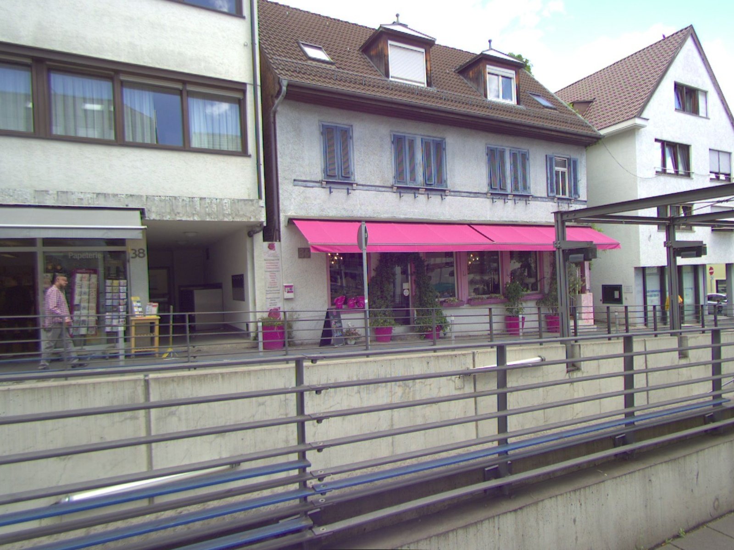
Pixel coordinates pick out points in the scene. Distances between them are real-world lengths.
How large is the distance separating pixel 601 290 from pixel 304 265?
15.0m

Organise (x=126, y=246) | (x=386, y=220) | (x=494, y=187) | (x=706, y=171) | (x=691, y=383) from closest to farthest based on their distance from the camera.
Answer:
1. (x=691, y=383)
2. (x=126, y=246)
3. (x=386, y=220)
4. (x=494, y=187)
5. (x=706, y=171)

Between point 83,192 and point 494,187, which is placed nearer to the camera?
point 83,192

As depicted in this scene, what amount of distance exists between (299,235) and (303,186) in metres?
1.31

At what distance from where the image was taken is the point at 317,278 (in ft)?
41.2

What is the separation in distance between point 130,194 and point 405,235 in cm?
673

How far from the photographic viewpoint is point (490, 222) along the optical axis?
1531cm

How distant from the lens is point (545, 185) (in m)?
16.7

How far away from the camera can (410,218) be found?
13.7m

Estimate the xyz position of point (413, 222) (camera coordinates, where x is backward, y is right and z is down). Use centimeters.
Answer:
(-1364, 140, -152)

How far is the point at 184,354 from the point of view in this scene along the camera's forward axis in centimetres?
1013

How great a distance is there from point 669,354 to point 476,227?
734 cm

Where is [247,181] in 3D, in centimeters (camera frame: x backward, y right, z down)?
(-1162, -303, -230)

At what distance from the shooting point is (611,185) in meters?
19.9

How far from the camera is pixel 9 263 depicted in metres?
14.4

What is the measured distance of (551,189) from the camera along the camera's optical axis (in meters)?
16.9

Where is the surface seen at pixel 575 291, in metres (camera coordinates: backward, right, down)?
(-17.63, 8.25, 0.63)

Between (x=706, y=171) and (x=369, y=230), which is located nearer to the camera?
(x=369, y=230)

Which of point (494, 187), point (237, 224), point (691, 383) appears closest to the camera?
point (691, 383)

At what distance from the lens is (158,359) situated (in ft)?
30.5

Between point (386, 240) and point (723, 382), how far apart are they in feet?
25.8

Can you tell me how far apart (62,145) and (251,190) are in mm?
4017

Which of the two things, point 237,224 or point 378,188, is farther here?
point 378,188
